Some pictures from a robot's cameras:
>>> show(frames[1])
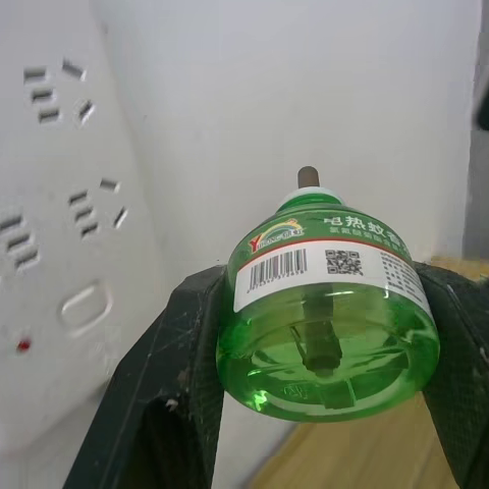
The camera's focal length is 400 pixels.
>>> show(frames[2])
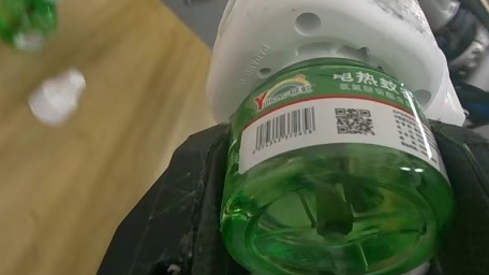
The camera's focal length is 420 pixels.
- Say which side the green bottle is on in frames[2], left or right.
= right
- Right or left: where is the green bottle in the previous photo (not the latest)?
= right
